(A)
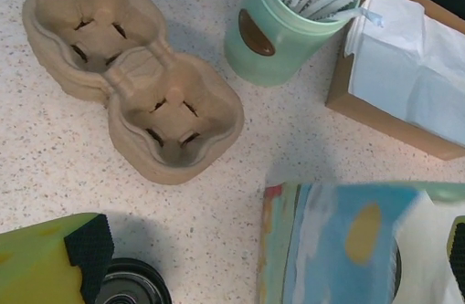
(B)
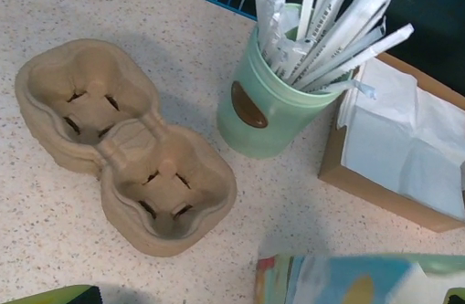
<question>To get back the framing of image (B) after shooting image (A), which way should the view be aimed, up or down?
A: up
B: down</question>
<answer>A</answer>
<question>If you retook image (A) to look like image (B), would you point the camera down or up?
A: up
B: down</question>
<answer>A</answer>
